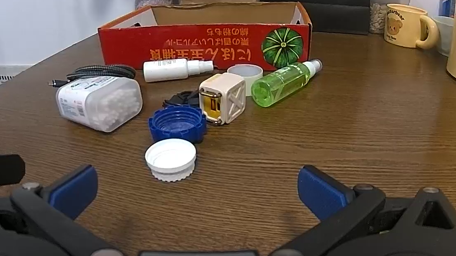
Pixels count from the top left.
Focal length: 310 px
[INFO] width of the white cap at pixel (x=171, y=159) in scene: 4.0 centimeters.
[INFO] the red cardboard box vs the white cap at pixel (x=171, y=159) closest: The white cap.
[INFO] the blue cap at pixel (x=182, y=122) depth from viewpoint: 29.1 centimeters.
[INFO] the green spray bottle z-depth: 32.7 centimeters.
